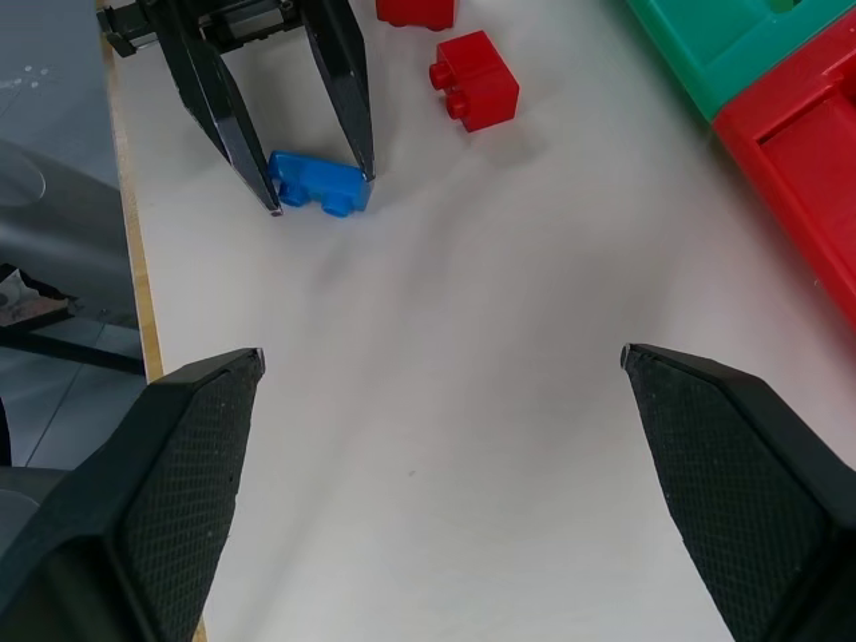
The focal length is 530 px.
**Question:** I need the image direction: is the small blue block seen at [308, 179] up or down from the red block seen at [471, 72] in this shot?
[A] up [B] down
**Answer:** B

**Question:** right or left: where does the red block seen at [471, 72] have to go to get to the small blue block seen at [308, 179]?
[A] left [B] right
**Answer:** A

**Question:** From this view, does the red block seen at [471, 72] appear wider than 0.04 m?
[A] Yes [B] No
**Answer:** B

